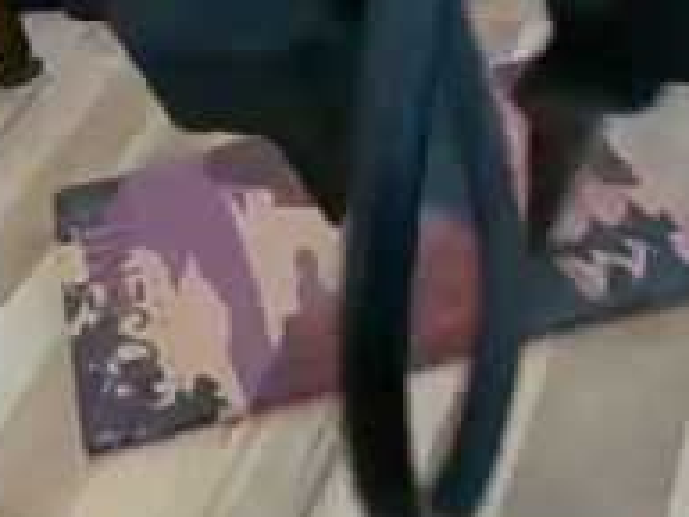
the book at <290, 333> observed depth = 434 millimeters
the spot at <16, 115>–the book at <290, 333> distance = 259 millimeters
depth at the spot at <672, 433> = 371 millimeters
